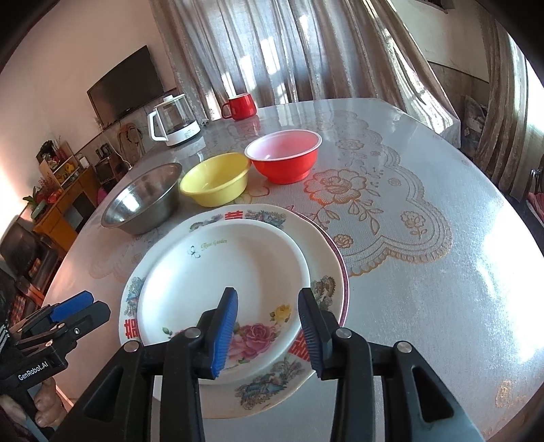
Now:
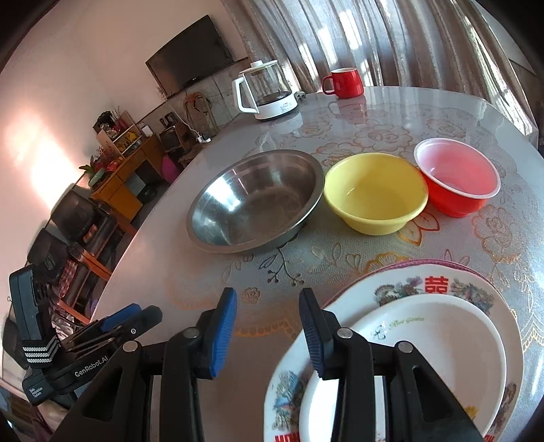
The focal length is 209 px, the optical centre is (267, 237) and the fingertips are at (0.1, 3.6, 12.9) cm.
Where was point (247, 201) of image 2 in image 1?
[143, 204]
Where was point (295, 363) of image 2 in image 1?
[142, 272]
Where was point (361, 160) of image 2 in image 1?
[215, 161]
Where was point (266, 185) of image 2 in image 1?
[154, 192]
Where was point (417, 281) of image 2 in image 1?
[219, 216]
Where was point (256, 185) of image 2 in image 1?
[148, 193]
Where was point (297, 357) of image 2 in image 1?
[143, 268]
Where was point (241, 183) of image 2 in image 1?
[139, 192]
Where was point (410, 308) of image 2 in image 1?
[211, 231]
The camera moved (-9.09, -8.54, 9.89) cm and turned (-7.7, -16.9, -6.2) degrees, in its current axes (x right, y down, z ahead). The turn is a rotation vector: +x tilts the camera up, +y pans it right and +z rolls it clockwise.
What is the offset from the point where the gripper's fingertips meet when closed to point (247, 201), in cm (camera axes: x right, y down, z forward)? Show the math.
Match in image 1: (143, 204)
Lens distortion: too large to triangulate
Depth by eye ≈ 29.6 cm
Right of the camera ≈ -2.9 cm
Down from the camera ≈ -5.3 cm
From the fingertips = (right, down, depth) - fingertips = (-2.9, -5.3, 29.6) - (0.1, 3.6, 12.9) = (-3.0, -8.9, 16.7) cm
Between the fingers? no
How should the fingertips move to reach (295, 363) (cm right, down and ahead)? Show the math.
Match in image 1: (142, 272)
Lens distortion: too large to triangulate
Depth by eye ≈ 11.9 cm
Right of the camera ≈ 1.9 cm
Down from the camera ≈ 8.3 cm
From the fingertips = (right, down, depth) - fingertips = (1.9, 8.3, 11.9) - (0.1, 3.6, 12.9) = (1.8, 4.7, -1.0) cm
Between the fingers? no
